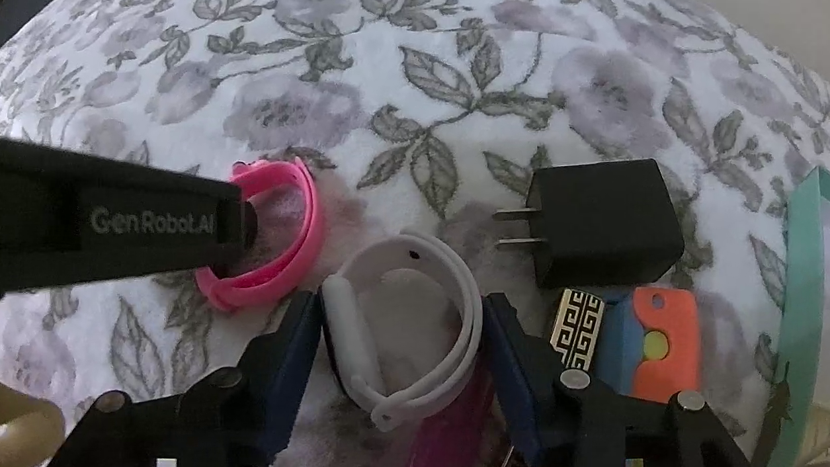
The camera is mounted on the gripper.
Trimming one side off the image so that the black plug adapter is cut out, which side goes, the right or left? Right
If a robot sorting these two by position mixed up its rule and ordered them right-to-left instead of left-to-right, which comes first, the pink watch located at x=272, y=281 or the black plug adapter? The black plug adapter
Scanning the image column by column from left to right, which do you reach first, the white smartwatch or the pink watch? The pink watch
